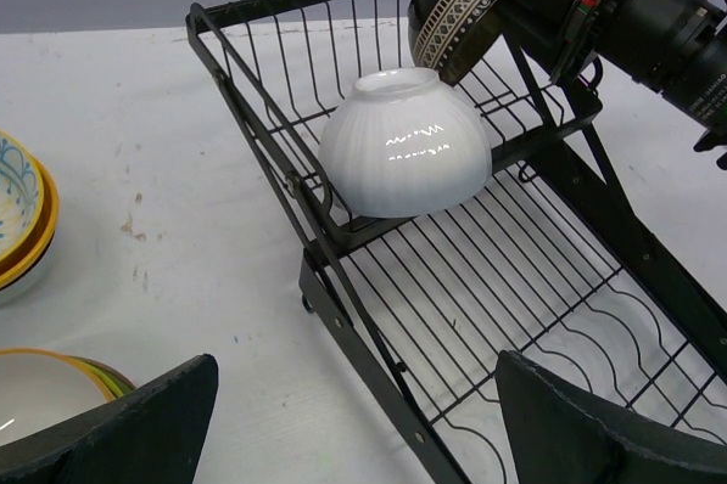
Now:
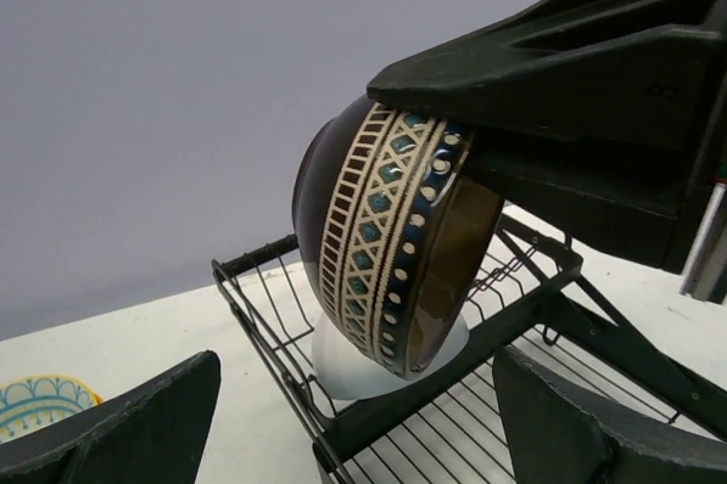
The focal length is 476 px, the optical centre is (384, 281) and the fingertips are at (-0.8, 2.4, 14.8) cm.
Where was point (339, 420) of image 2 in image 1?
[354, 235]
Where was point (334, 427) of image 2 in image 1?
[345, 240]
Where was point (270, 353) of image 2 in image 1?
[265, 137]
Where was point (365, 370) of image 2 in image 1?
[395, 189]
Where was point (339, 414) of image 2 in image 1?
[356, 230]
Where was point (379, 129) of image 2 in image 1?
out of view
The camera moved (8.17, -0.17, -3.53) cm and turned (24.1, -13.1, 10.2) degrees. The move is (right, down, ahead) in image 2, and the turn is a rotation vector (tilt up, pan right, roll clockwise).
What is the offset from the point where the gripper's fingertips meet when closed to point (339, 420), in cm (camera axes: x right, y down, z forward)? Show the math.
Match in image 1: (354, 235)
Lens distortion: small
Corrected for the turn = (354, 235) rotated by (-24.1, 13.1, -10.2) degrees = (477, 438)
Shift in x = 477 - 339 = 138 px
Pixels from centre = 477 - 384 = 93 px
Depth = (focal length × move right - pixels from centre × move ahead) / shift = (476 × 8.17 - 93 × (-3.53)) / 138 = (3888.92 - (-328.29)) / 138 = 4217.21 / 138 = 30.6 cm
Right of the camera = (x - centre x) × depth / focal length = (339 - 384) × 30.6 / 476 = -2.9 cm
Down from the camera = (y - centre y) × depth / focal length = (420 - 281) × 30.6 / 476 = 8.9 cm
From the fingertips = (right, down, depth) - fingertips = (-2.9, 8.9, 30.6) - (-0.8, 2.4, 14.8) = (-2.1, 6.5, 15.8) cm
Between the fingers? no
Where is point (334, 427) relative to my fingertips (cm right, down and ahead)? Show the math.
Match in image 1: (345, 240)
Lens distortion: small
Corrected for the turn = (345, 240) rotated by (-24.1, 13.1, -10.2) degrees = (468, 445)
Shift in x = 468 - 334 = 134 px
Pixels from centre = 468 - 384 = 84 px
Depth = (focal length × move right - pixels from centre × move ahead) / shift = (476 × 8.17 - 84 × (-3.53)) / 134 = (3888.92 - (-296.52)) / 134 = 4185.44 / 134 = 31.2 cm
Right of the camera = (x - centre x) × depth / focal length = (334 - 384) × 31.2 / 476 = -3.3 cm
Down from the camera = (y - centre y) × depth / focal length = (427 - 281) × 31.2 / 476 = 9.6 cm
From the fingertips = (right, down, depth) - fingertips = (-3.3, 9.6, 31.2) - (-0.8, 2.4, 14.8) = (-2.5, 7.2, 16.4) cm
Between the fingers? no
